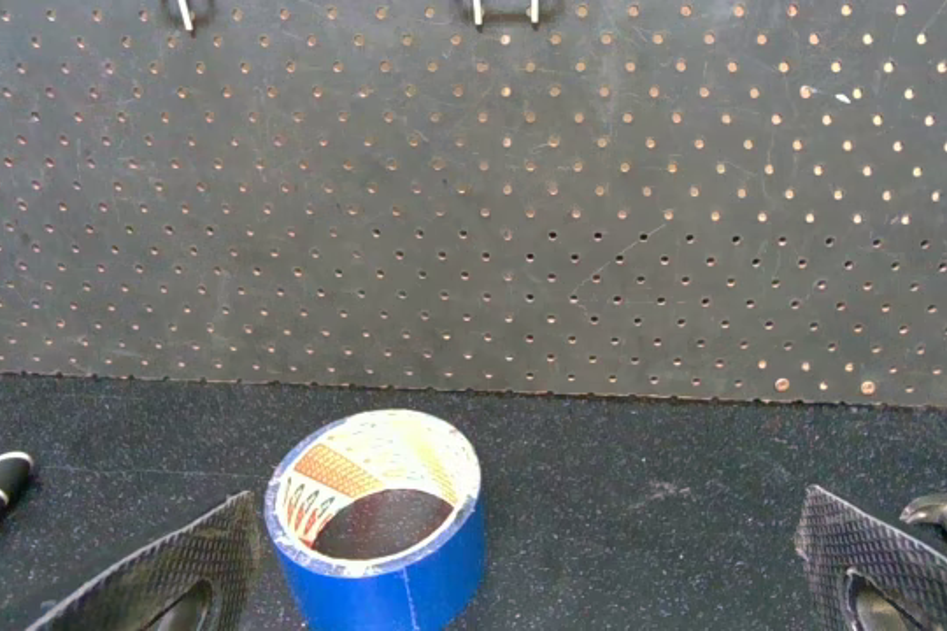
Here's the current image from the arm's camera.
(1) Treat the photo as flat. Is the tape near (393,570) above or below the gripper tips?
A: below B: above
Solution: A: below
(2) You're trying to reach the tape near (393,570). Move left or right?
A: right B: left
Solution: B: left
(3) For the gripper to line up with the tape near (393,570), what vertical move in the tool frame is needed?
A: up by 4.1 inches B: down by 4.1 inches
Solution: B: down by 4.1 inches
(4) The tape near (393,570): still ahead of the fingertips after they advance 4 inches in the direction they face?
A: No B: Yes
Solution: A: No
